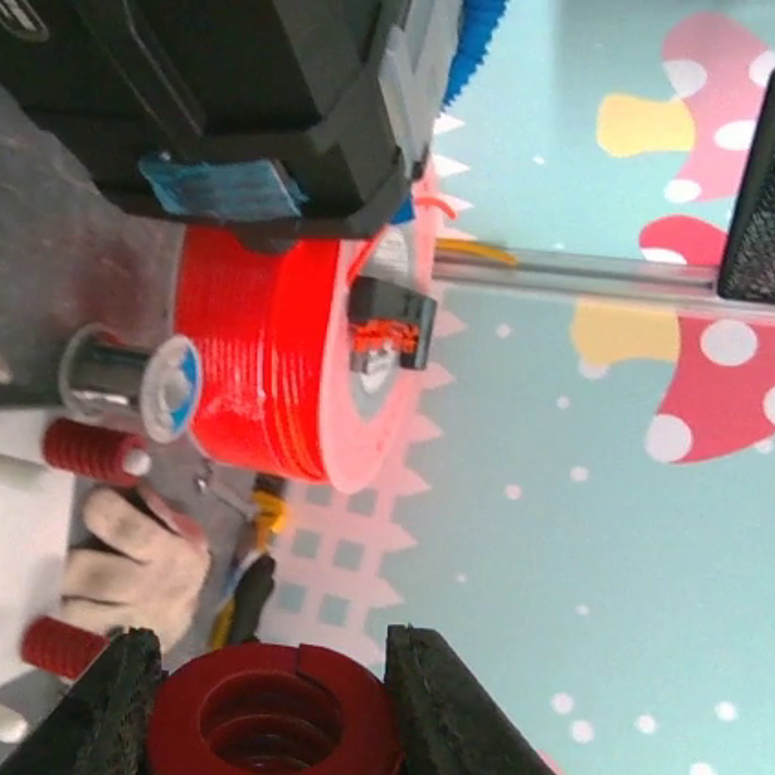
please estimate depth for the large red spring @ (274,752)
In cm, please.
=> Maybe 9.7 cm.
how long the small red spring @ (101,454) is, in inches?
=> My estimate is 2.5 in.
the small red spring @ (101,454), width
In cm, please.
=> That'd be about 2.7 cm.
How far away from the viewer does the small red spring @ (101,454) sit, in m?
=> Close to 0.387 m.
